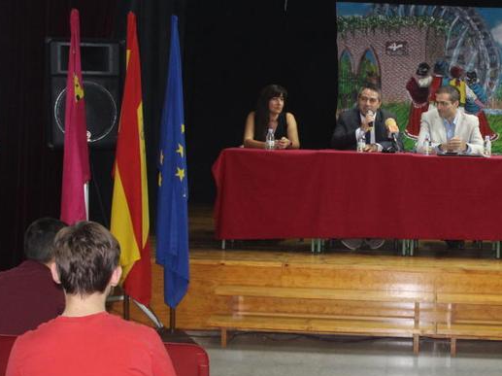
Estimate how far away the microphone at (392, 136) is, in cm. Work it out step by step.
Edge pixels: (392, 117), (394, 151)
True size across the view ~ 23.5 cm
Apparent size = sqrt((394 - 392)**2 + (151 - 117)**2) = 34 px
Focal length ~ 1030 px
Distance from the camera = focal length * true size / apparent size = 1030 * 23.5 / 34 = 711.9 cm
